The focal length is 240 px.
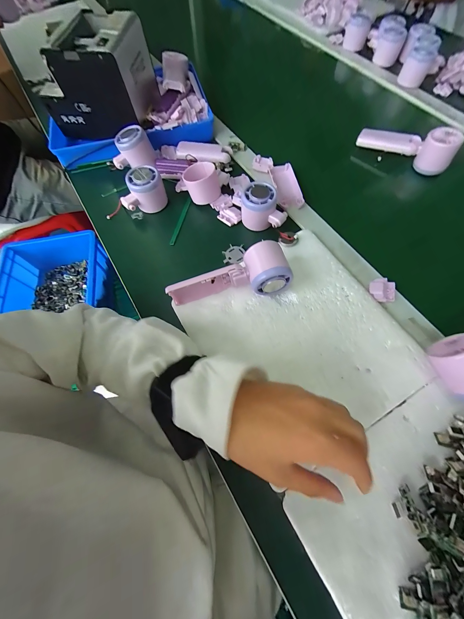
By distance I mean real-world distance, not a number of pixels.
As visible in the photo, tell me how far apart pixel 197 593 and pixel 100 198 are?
604 mm

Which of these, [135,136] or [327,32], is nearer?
[135,136]

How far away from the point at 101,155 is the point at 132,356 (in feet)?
1.431

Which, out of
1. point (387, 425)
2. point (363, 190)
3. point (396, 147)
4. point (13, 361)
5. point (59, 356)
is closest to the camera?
point (13, 361)

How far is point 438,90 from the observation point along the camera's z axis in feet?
1.777

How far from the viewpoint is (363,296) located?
1.122 feet

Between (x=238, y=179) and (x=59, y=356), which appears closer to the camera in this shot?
(x=59, y=356)

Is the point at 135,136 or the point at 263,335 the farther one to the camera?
the point at 135,136

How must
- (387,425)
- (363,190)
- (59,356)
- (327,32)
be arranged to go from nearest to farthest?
(59,356) → (387,425) → (327,32) → (363,190)

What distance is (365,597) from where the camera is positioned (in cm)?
22.3

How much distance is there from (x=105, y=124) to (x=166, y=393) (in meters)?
0.532

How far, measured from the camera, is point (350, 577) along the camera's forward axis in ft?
0.752

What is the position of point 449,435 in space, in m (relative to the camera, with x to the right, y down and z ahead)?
(0.241, 0.139, 0.265)

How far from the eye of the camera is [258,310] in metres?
0.341

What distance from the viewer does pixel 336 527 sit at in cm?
24.2

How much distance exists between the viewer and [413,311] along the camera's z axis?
345 millimetres

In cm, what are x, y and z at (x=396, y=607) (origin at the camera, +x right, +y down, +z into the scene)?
(15.0, 27.1, 21.7)

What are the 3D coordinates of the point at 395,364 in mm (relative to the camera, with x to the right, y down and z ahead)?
(206, 68, 301)

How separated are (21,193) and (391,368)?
980 mm

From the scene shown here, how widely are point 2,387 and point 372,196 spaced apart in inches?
40.63

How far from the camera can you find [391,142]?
0.452 metres

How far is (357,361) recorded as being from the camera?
1.004ft

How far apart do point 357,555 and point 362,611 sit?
0.126ft
